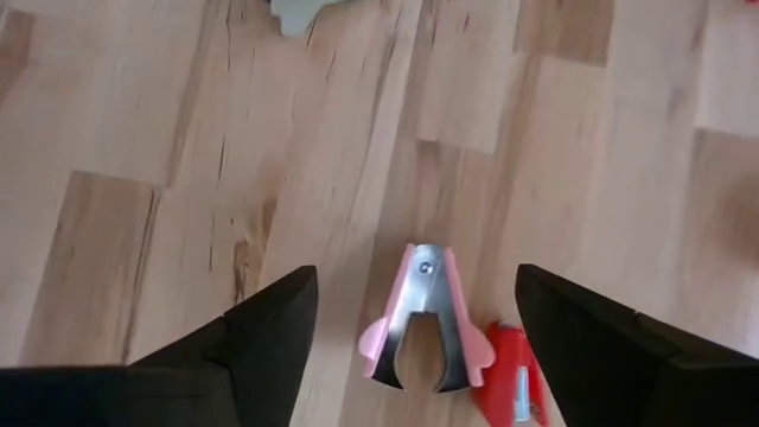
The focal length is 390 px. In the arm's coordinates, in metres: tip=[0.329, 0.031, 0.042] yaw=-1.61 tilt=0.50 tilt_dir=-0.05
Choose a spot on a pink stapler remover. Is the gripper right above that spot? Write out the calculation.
Pink stapler remover: pixel (425, 292)
Where the gripper would land: (414, 275)
Offset right in the picture ≈ 0.004 m
Offset up in the picture ≈ -0.007 m
Picture right, in the arm's axes = (cos(yaw), sin(yaw)) = (cos(-1.61), sin(-1.61)) = (-0.039, -0.999)
Picture up, in the arm's axes = (-sin(yaw), cos(yaw)) = (0.999, -0.039)
Move = offset right * picture right + offset up * picture up = 0.004 * (-0.039, -0.999) + (-0.007) * (0.999, -0.039) = (-0.007, -0.004) m
New position = tip + move = (0.329, 0.031) + (-0.007, -0.004) = (0.322, 0.027) m
Length of the move = sqrt((-0.007)^2 + (-0.004)^2) = 0.008 m
Lined up (within 0.02 m)? 0.008 < 0.02, so yes
